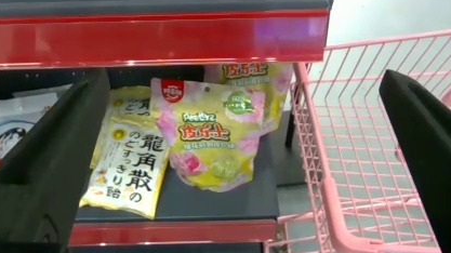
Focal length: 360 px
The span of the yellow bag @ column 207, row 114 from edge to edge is 15 cm.
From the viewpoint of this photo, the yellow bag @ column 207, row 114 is 53 cm away.
